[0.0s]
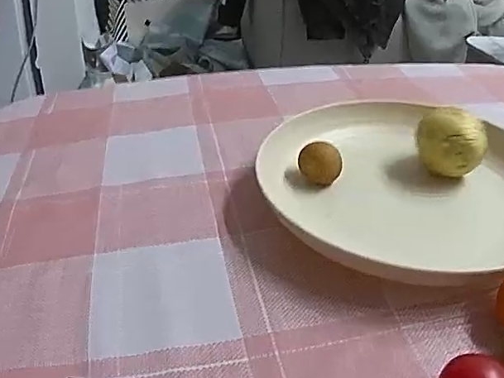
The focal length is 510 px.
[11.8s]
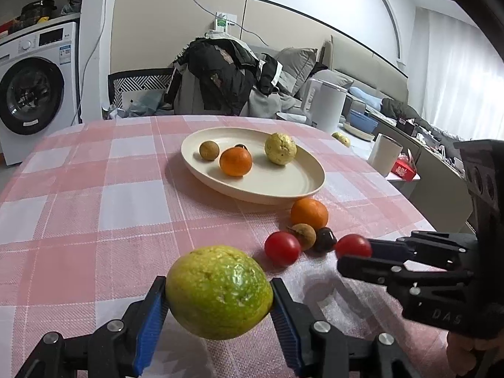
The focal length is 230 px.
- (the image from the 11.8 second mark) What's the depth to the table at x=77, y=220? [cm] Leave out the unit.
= 24.1
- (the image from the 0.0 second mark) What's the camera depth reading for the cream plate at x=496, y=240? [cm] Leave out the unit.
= 34.5
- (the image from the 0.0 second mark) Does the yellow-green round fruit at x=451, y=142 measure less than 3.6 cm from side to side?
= No.
